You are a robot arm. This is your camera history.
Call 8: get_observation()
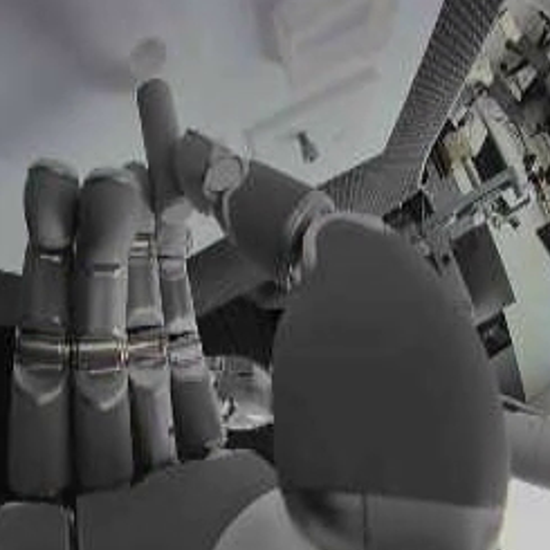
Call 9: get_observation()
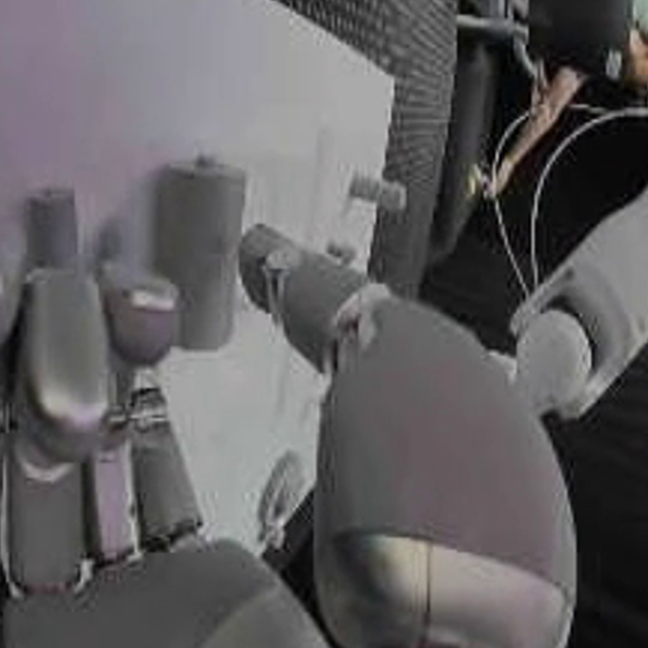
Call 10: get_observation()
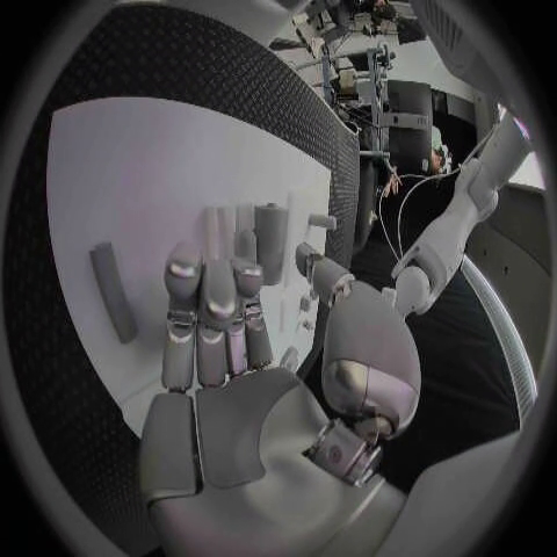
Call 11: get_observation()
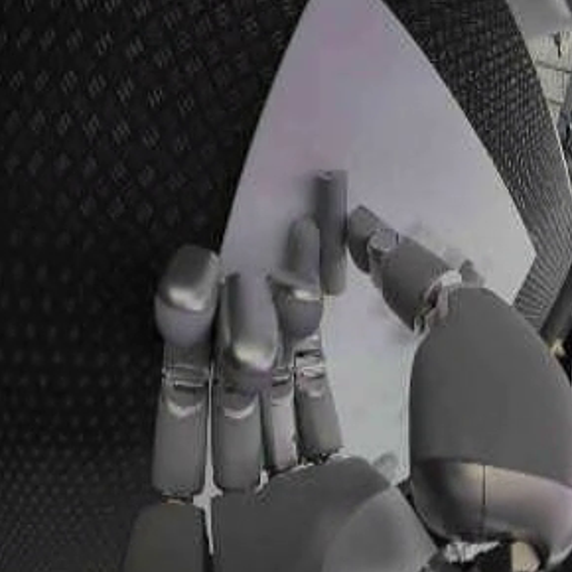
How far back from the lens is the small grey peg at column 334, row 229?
12.7 cm.

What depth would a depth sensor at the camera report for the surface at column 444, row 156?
14.2 cm.

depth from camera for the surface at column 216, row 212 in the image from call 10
12.1 cm.

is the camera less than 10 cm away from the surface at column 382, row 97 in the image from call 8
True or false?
False.

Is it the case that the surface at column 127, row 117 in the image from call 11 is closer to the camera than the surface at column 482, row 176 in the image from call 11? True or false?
True.

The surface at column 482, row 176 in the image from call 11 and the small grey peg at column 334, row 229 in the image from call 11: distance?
14.1 cm.

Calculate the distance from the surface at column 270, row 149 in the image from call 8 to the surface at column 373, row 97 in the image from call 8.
10.3 cm.

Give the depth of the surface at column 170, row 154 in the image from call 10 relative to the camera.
8.2 cm.

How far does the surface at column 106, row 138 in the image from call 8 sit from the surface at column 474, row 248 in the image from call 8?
147.4 cm.

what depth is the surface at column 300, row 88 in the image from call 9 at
22.6 cm.

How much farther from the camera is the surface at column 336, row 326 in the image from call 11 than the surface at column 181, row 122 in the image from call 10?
8.4 cm.

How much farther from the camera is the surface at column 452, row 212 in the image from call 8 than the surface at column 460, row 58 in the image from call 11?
107.7 cm.

